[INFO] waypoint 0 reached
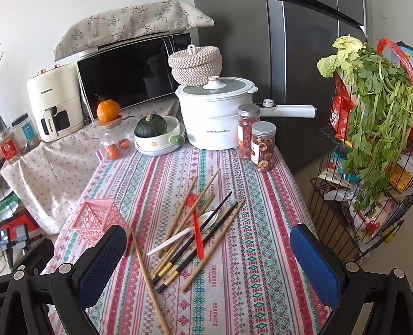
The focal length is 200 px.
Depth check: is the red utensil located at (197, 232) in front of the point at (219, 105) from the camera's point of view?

Yes.

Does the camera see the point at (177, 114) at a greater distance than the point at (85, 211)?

Yes.

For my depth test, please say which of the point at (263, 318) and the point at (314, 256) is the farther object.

Farther: the point at (263, 318)

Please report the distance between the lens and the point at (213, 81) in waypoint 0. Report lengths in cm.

It's roughly 53.4 centimeters from the lens.

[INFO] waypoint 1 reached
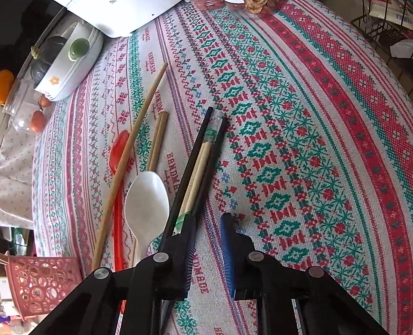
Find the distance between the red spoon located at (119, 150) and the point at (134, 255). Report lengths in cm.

That's roughly 10.2 centimeters.

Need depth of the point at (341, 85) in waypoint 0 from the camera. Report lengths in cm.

Its depth is about 34.2 centimeters.

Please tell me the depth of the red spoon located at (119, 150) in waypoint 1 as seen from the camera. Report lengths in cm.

Looks like 18.3 centimeters.

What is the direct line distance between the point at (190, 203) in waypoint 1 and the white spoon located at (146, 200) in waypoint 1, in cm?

roughly 3.6 centimeters

